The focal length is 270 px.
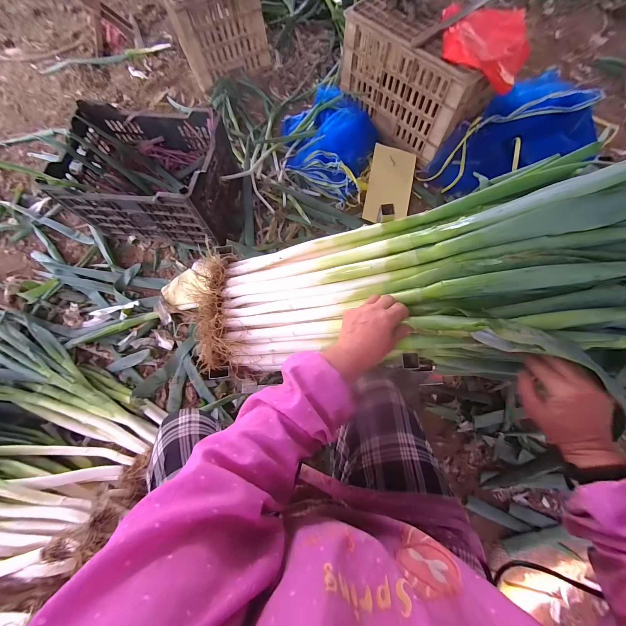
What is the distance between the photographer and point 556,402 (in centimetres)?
32.4

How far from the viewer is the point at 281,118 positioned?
3.662ft

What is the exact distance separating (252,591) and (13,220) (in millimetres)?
1448

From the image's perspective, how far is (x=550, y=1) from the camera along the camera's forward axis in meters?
1.287

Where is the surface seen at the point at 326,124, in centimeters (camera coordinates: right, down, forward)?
(4.9, -68.8, 97.0)

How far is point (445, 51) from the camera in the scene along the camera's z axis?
74.0cm

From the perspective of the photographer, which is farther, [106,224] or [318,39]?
[318,39]

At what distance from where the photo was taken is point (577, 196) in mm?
330

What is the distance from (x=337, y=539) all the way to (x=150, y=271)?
97.7cm

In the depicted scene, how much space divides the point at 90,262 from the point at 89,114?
46.2 cm

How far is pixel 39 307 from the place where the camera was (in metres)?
0.889

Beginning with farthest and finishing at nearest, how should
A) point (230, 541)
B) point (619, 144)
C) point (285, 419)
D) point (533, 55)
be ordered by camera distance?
point (533, 55) > point (619, 144) > point (285, 419) > point (230, 541)

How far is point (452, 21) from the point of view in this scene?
0.804 metres

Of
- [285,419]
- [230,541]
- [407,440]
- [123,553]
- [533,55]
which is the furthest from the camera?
[533,55]

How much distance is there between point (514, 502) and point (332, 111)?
4.657 ft

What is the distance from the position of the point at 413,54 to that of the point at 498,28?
0.248 m

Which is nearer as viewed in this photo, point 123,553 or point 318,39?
point 123,553

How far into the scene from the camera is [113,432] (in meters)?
0.746

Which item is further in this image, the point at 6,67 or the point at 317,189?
the point at 6,67

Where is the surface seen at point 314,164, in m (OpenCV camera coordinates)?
(0.006, -0.537, 0.963)

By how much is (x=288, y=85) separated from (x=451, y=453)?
1.557m

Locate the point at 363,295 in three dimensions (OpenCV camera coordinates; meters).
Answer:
(0.087, -0.030, 0.458)

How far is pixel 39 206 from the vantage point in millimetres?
992
